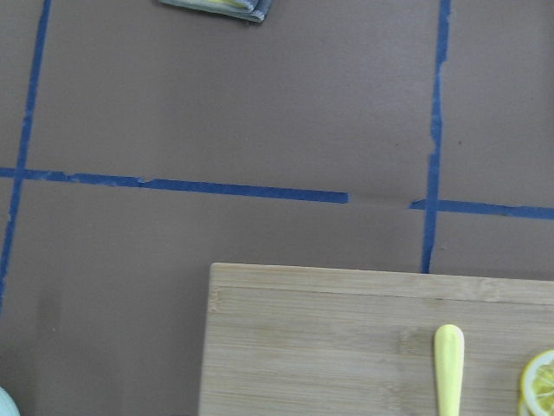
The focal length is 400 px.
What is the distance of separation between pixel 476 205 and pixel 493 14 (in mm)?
180

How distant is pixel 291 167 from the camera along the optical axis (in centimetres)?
37.2

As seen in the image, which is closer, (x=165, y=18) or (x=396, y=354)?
(x=396, y=354)

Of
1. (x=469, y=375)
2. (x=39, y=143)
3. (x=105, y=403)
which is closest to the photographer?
(x=469, y=375)

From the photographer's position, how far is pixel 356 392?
1.075 ft

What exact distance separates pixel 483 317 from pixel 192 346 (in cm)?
24.9

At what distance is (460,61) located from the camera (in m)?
0.37

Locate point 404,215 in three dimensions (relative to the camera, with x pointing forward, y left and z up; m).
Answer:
(0.356, -0.113, -0.008)

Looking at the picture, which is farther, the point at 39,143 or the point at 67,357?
the point at 39,143

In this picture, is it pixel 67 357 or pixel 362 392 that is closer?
pixel 362 392

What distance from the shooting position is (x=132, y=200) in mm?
384

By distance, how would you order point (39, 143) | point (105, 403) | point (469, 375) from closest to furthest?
point (469, 375), point (105, 403), point (39, 143)

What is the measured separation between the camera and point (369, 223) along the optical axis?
0.36m

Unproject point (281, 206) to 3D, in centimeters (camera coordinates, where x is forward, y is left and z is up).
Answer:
(36.9, -0.3, 0.0)

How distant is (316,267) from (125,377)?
0.20 meters

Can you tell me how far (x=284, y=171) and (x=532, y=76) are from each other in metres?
0.24

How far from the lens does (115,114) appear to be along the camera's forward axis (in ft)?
1.30

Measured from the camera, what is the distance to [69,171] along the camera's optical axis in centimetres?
39.4

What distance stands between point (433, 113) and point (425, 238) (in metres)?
0.11

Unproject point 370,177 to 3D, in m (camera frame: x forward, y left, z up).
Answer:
(0.363, -0.084, 0.027)

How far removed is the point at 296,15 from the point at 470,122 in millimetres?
192

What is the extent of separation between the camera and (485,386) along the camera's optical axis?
1.043 ft

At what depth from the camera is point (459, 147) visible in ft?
1.18
